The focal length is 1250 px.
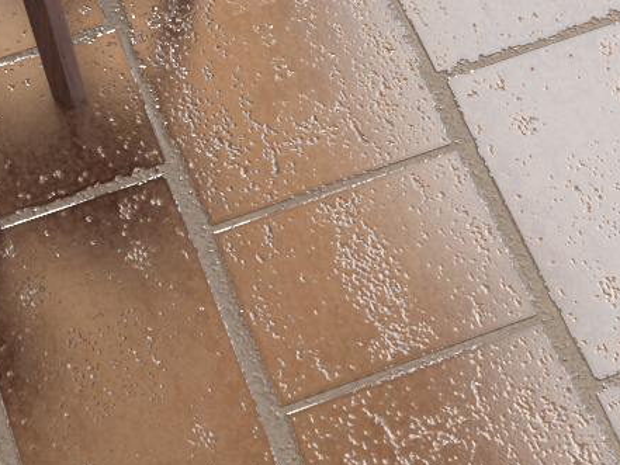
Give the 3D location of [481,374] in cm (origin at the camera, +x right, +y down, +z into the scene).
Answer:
(25, 21, 186)

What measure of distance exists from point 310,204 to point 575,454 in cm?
53

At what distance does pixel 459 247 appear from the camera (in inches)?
75.8

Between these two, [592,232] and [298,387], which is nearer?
[298,387]

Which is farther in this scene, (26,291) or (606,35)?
(606,35)

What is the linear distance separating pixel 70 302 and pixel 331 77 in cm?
56

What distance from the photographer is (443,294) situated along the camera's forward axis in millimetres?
1898

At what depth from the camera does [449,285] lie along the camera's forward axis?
190 centimetres

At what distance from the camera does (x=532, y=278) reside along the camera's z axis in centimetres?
192

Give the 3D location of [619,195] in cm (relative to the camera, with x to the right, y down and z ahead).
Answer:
(47, -6, 197)

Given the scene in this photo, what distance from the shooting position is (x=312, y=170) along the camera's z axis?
1959mm

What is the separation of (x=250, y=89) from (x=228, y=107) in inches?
1.9

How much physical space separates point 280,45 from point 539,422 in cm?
72

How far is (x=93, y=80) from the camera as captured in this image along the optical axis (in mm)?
1994

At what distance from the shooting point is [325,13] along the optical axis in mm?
2064

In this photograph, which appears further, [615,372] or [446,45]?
[446,45]

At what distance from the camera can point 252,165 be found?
6.42 ft

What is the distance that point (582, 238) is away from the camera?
1.95 m

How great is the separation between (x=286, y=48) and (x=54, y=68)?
1.26 feet

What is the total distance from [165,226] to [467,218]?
46 centimetres

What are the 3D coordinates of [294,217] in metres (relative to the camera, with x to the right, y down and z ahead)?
(-0.02, -0.02, 1.93)

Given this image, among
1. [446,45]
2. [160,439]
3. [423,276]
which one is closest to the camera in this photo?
[160,439]

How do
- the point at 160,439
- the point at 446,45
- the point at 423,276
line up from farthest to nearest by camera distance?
the point at 446,45
the point at 423,276
the point at 160,439
